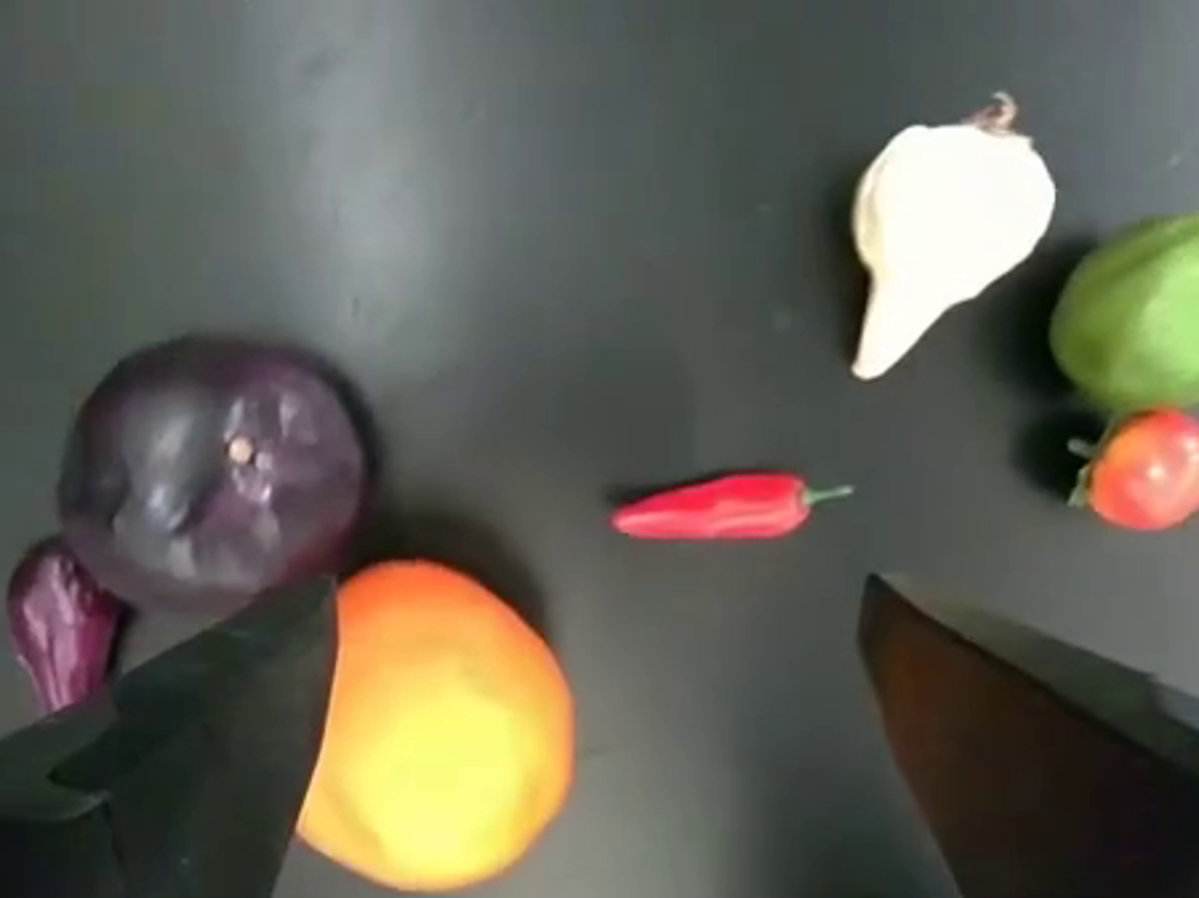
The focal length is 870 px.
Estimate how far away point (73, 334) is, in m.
0.231
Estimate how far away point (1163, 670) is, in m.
0.254
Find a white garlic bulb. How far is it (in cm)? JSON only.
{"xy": [939, 227], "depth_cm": 20.3}
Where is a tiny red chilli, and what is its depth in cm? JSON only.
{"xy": [726, 504], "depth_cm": 22.9}
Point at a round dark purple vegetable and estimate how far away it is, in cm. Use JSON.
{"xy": [214, 480], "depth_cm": 18.7}
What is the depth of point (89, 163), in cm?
22.6
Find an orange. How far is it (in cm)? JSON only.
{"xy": [435, 726], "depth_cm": 18.2}
